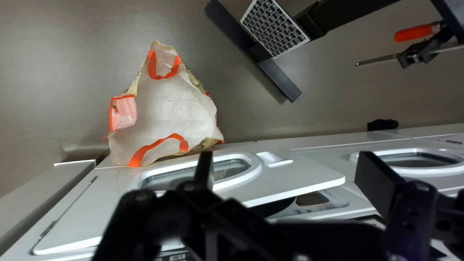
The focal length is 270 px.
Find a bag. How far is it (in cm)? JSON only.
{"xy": [163, 125], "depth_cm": 125.7}
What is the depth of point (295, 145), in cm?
123.5
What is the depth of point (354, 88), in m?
1.50
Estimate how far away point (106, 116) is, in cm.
121.3
